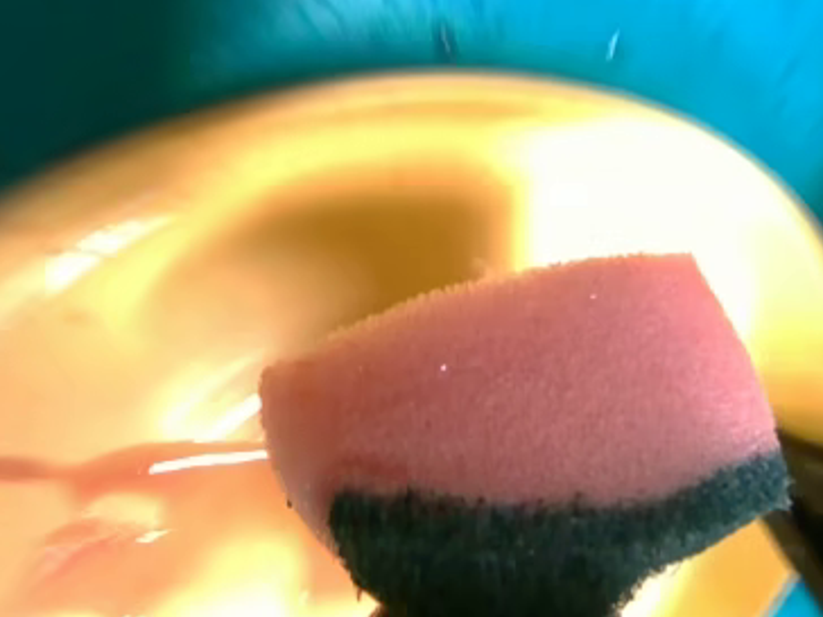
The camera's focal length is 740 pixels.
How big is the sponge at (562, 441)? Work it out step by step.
Actual size: about 4.7 cm
Opposite edges: (338, 550), (745, 353)
Apparent size = sqrt((745 - 338)^2 + (550 - 353)^2) = 452 px
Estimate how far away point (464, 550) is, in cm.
6.6
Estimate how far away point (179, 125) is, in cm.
10.1
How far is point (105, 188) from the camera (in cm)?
9.7
